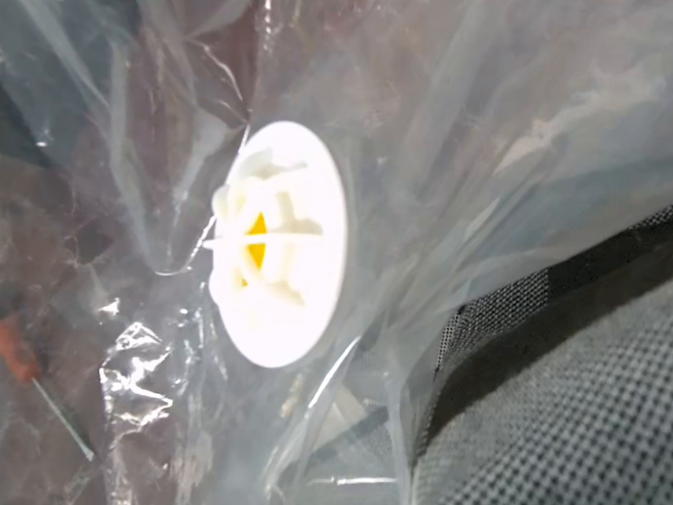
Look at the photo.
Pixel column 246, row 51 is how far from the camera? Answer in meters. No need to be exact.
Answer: Pixel column 246, row 51 sits about 0.43 m away.
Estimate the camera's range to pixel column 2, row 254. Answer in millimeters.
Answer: 557 mm or so.
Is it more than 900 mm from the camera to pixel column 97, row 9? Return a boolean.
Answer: false
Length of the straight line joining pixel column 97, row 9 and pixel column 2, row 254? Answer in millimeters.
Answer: It's about 237 mm.
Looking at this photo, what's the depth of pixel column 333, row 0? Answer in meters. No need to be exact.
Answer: Estimated at 0.39 m.
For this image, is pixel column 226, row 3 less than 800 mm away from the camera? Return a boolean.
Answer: true
